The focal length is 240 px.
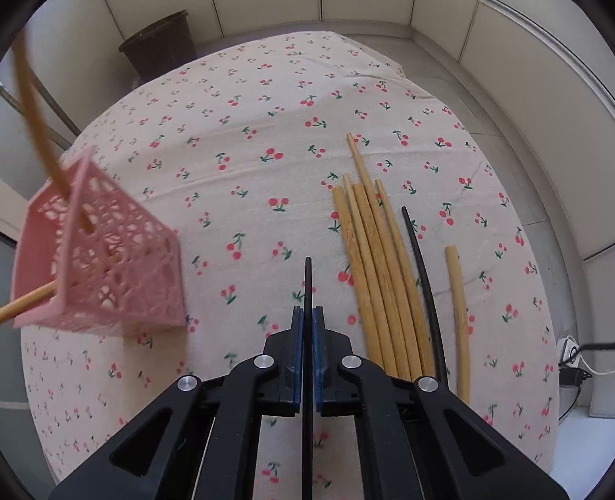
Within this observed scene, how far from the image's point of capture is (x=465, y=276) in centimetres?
14.1

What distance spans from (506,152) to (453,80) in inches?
14.67

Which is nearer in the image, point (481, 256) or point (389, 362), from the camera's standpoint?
point (389, 362)

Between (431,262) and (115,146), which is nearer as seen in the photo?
(431,262)

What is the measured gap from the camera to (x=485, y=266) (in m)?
0.14

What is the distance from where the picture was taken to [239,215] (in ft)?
0.54

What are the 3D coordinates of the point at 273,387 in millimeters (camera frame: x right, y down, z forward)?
(-11, 44, 70)

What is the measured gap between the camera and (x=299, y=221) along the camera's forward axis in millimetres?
161

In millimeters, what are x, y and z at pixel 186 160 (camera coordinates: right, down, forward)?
(-106, -78, 185)

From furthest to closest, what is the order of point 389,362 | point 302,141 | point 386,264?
point 302,141 > point 386,264 > point 389,362

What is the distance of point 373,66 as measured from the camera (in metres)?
0.21

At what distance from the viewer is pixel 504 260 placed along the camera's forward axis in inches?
5.57

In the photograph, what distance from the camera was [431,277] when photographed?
0.467 ft

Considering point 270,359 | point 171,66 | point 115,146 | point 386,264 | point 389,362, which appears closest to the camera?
point 270,359

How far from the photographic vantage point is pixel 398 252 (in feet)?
0.48

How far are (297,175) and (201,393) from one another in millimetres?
151

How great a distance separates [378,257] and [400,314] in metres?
0.04

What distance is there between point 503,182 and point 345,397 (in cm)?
67.4

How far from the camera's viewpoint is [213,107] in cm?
20.2

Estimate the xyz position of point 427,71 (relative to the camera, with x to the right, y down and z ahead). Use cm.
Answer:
(43.9, -66.0, 64.1)

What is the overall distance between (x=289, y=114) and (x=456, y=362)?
8.98 inches

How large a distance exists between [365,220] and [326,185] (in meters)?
0.04

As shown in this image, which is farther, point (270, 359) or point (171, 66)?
point (171, 66)
